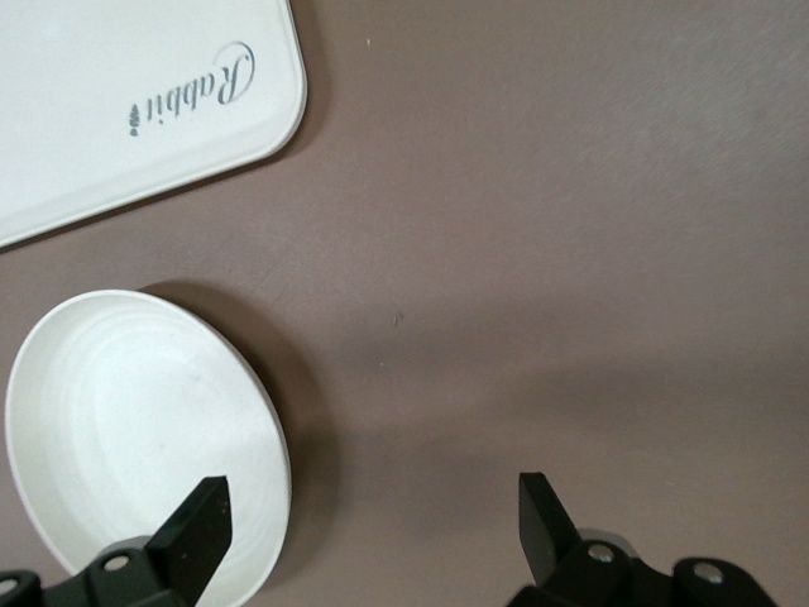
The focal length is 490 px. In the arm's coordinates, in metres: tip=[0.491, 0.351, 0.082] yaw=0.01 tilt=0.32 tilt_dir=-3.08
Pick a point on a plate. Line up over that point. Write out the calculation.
Plate: pixel (133, 404)
Spot straight below the gripper: (439, 402)
Error right in the image: about -0.192 m
Error up in the image: about -0.016 m
Image right, in the arm's axes = (cos(yaw), sin(yaw)) = (cos(0.01), sin(0.01)) = (1.000, 0.010)
Image up, in the arm's axes = (-sin(yaw), cos(yaw)) = (-0.010, 1.000)
Move = error right * image right + error up * image up = -0.192 * (1.000, 0.010) + (-0.016) * (-0.010, 1.000) = (-0.192, -0.018) m
New position = tip + move = (0.491, 0.351) + (-0.192, -0.018) = (0.299, 0.333) m
Distance to move = sqrt((-0.192)^2 + (-0.018)^2) = 0.193 m
Lined up before the move (within 0.02 m)? 0.193 >= 0.02, so no
